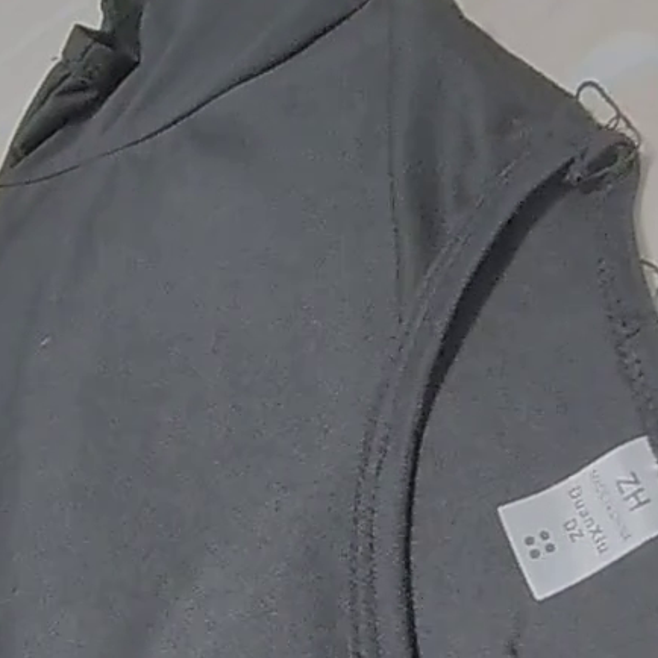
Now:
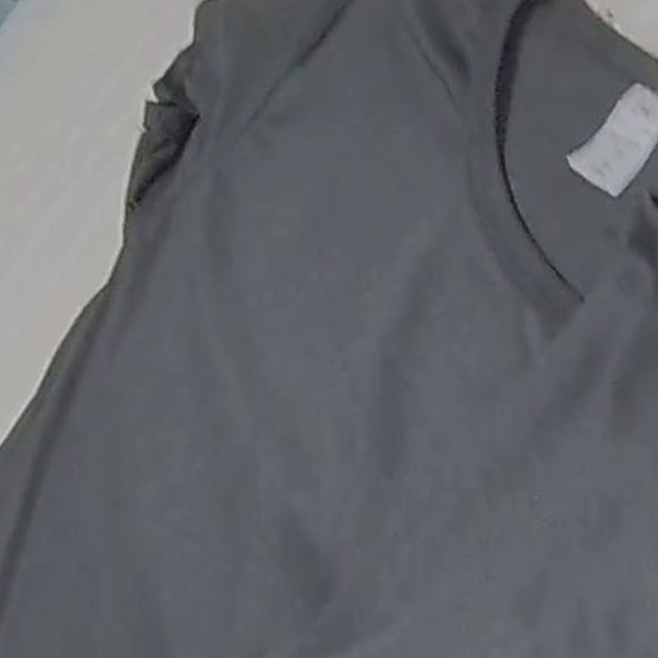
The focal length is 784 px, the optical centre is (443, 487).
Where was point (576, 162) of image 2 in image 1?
[511, 517]
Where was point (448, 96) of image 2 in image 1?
[396, 264]
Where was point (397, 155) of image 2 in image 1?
[302, 313]
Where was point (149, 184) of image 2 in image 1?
[45, 134]
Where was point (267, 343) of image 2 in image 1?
[66, 482]
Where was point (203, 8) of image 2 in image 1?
out of view
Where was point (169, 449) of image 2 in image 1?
out of view
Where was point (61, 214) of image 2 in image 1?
out of view
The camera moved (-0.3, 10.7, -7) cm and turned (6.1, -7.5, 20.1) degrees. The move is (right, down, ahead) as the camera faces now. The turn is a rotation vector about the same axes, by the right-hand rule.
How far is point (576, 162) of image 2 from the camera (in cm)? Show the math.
Match in image 1: (511, 517)
Lens distortion: too large to triangulate
Estimated depth ≈ 22.0 cm
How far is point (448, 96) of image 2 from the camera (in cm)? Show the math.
Match in image 1: (396, 264)
Lens distortion: too large to triangulate
Estimated depth ≈ 26.0 cm
